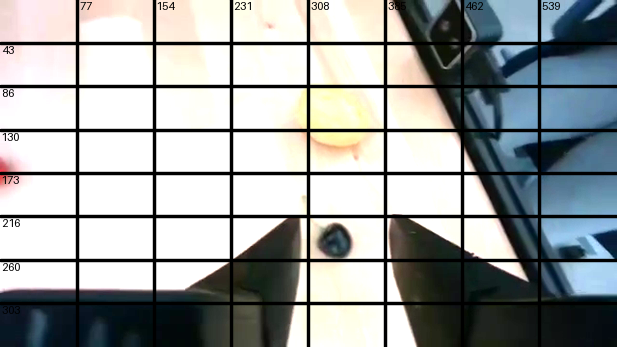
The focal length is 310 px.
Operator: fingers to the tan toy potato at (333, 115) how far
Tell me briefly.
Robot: Something like 13.4 centimetres.
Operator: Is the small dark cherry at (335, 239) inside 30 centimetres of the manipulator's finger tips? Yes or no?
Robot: Yes
